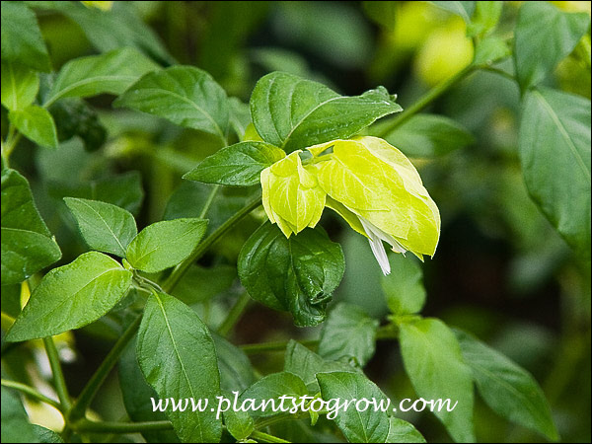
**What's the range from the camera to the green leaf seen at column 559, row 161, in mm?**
Approx. 369mm.

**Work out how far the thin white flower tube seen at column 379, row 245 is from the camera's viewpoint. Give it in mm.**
Approx. 290mm.

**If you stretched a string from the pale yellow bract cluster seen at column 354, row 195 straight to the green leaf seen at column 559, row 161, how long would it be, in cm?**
Approx. 12cm.

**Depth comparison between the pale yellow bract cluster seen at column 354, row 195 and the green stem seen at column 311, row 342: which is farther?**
The green stem.

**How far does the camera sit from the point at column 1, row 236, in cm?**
Approx. 27cm.

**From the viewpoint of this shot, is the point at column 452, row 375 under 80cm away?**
Yes.

